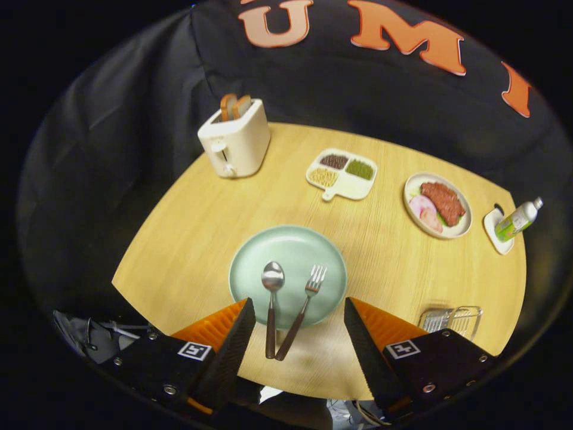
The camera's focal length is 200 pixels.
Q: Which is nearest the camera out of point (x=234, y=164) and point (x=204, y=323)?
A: point (x=204, y=323)
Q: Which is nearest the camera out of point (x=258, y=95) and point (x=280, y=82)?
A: point (x=280, y=82)
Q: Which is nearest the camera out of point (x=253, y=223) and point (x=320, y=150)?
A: point (x=253, y=223)
